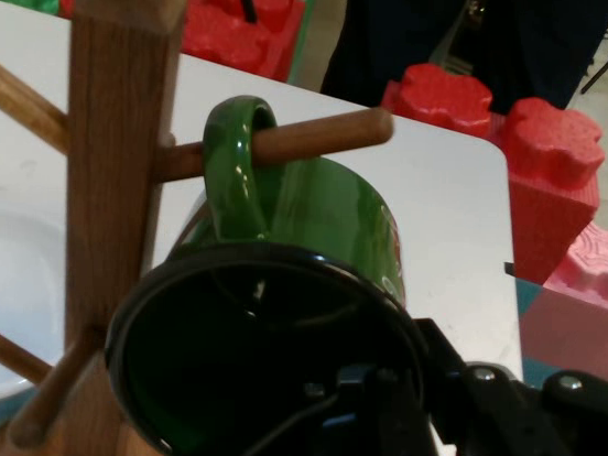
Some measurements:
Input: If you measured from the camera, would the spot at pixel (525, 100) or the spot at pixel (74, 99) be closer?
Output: the spot at pixel (74, 99)
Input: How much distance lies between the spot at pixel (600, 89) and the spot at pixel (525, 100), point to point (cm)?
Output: approx. 148cm
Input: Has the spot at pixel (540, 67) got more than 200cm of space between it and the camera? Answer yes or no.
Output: no
